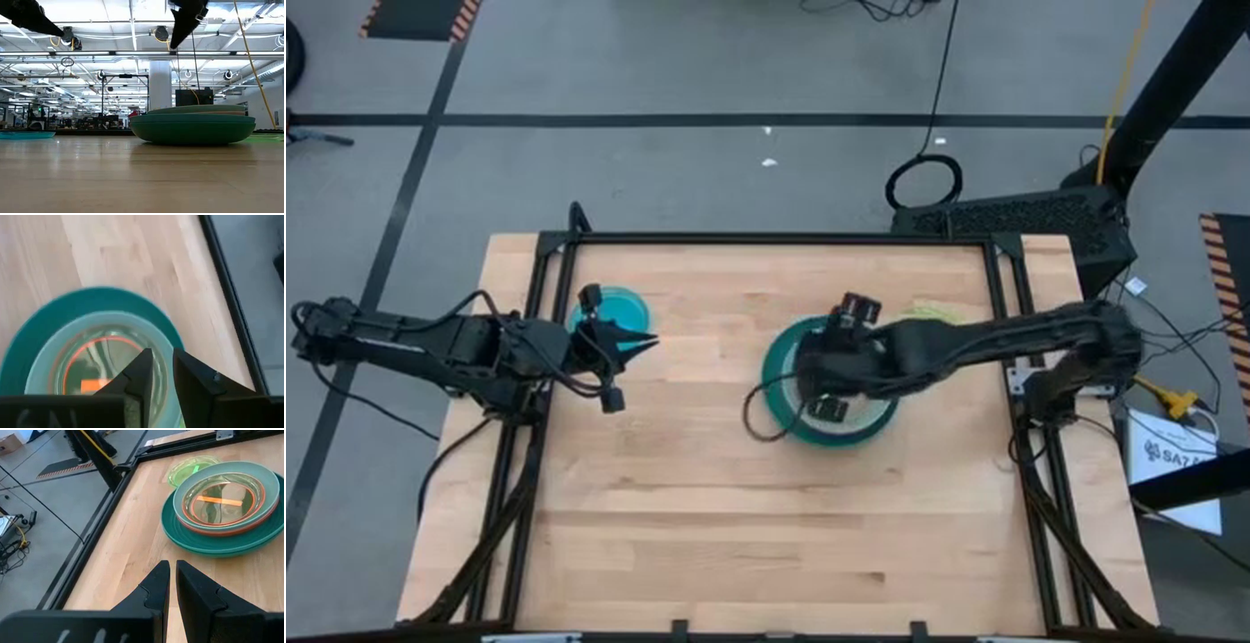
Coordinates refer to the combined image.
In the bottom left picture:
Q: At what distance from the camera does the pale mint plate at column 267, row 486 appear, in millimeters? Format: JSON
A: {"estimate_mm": 360}
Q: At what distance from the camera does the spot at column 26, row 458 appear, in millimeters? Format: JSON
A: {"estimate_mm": 5461}
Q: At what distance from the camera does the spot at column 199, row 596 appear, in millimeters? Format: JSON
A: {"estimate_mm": 67}
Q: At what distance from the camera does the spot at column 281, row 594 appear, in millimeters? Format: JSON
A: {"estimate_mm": 286}
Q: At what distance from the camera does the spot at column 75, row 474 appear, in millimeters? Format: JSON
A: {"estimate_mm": 3614}
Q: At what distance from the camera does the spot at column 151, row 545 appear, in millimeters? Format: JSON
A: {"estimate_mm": 460}
